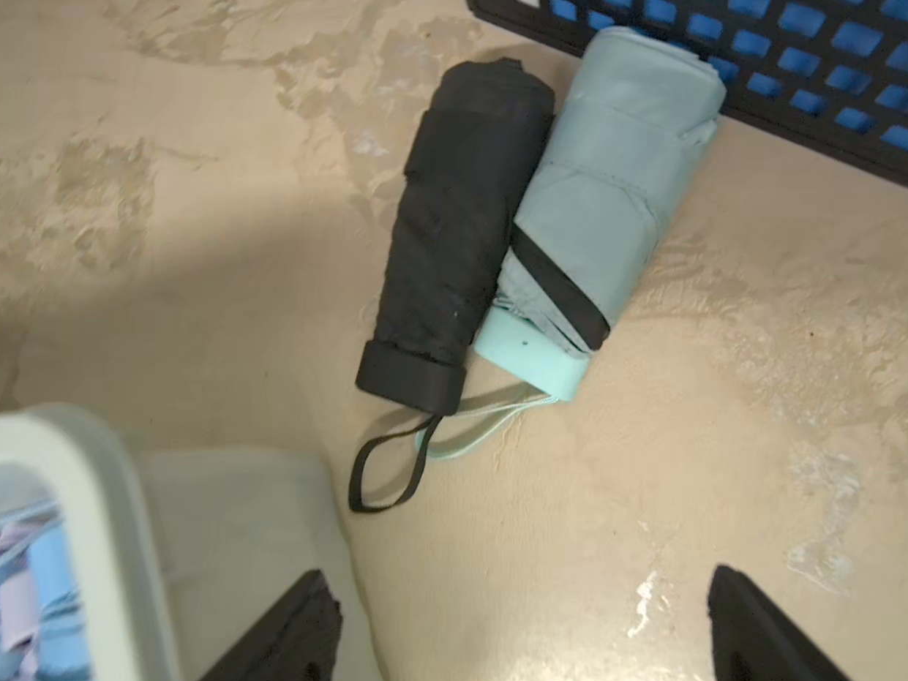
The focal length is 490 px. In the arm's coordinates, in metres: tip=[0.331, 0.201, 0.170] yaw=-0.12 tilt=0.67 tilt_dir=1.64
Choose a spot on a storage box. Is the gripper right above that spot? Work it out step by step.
Storage box: at (55, 436)
Spot straight below the gripper: (569, 497)
Error right in the image ≈ -0.124 m
Error up in the image ≈ 0.029 m
Image right, in the arm's axes = (cos(yaw), sin(yaw)) = (cos(-0.12), sin(-0.12)) = (0.993, -0.120)
Image up, in the arm's axes = (-sin(yaw), cos(yaw)) = (0.120, 0.993)
Move = error right × image right + error up × image up = -0.124 × (0.993, -0.120) + 0.029 × (0.120, 0.993) = (-0.120, 0.044) m
New position = tip + move = (0.331, 0.201) + (-0.120, 0.044) = (0.211, 0.245) m
Distance to move = √((-0.120)² + 0.044²) = 0.128 m
Lined up (within 0.02 m)? 0.128 ≥ 0.02, so no
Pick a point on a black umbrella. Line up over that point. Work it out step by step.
Black umbrella: at (459, 224)
Spot straight below the gripper: (569, 497)
Error right in the image ≈ -0.047 m
Error up in the image ≈ 0.118 m
Image right, in the arm's axes = (cos(yaw), sin(yaw)) = (cos(-0.12), sin(-0.12)) = (0.993, -0.120)
Image up, in the arm's axes = (-sin(yaw), cos(yaw)) = (0.120, 0.993)
Move = error right × image right + error up × image up = -0.047 × (0.993, -0.120) + 0.118 × (0.120, 0.993) = (-0.033, 0.123) m
New position = tip + move = (0.331, 0.201) + (-0.033, 0.123) = (0.298, 0.324) m
Distance to move = √((-0.033)² + 0.123²) = 0.127 m
Already lined up (within 0.02 m)? 0.127 ≥ 0.02, so no
